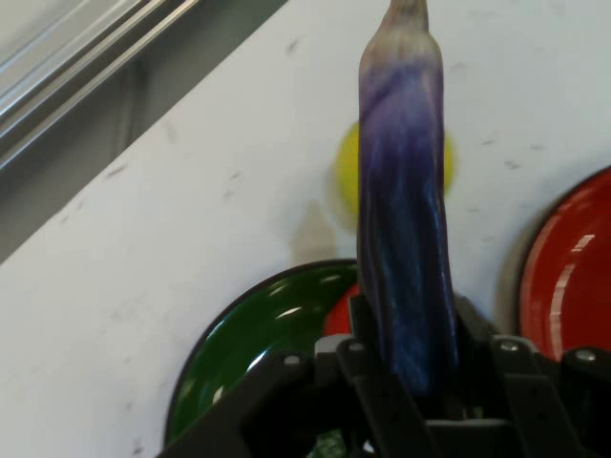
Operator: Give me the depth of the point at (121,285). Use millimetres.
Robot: approximately 428 mm
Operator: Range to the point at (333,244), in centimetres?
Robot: approximately 42.8 cm
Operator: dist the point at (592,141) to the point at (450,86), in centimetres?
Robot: approximately 11.7 cm
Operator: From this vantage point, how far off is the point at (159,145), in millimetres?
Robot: approximately 481 mm
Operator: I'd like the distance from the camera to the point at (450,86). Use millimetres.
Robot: approximately 479 mm
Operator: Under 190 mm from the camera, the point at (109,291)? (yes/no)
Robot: no
